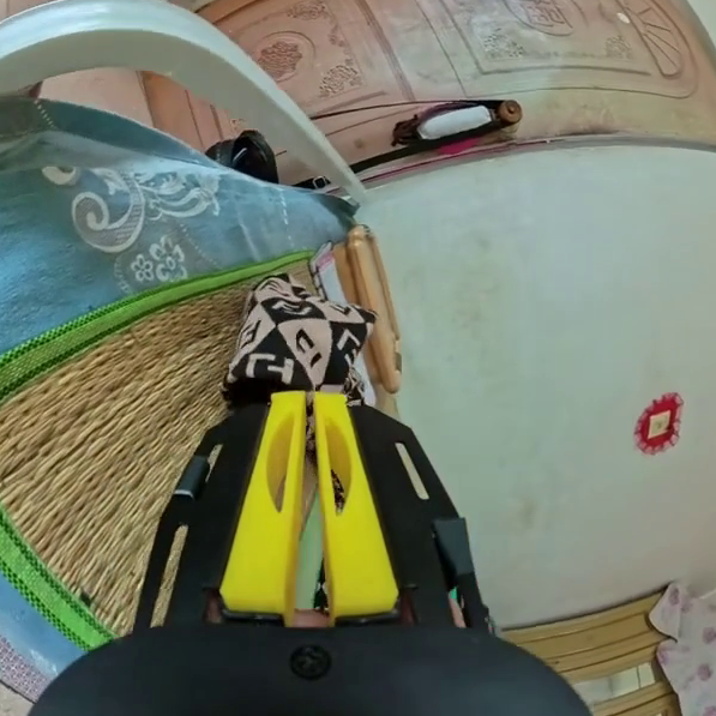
Camera-wise, point 36,361 or point 497,575, which is closer? Reply in plain English. Point 36,361 is in front.
Give me the direct distance from point 497,575 to point 512,373. [cm] Reply in plain English. It comes to 121.2 cm.
What distance is point 512,373 from the camera at? [cm] Reply in plain English. About 115.7 cm from the camera.
What is the depth value of point 588,235? [cm] Reply in plain English. 97.4 cm or so.
Checking: how far is point 588,235 from point 439,146? [cm] Reply in plain English. Estimated: 55.8 cm.
Is point 208,125 in excess of 61 cm from the lens? yes
distance from point 275,689 to point 36,361? [cm] Reply in plain English. Approximately 17.7 cm.
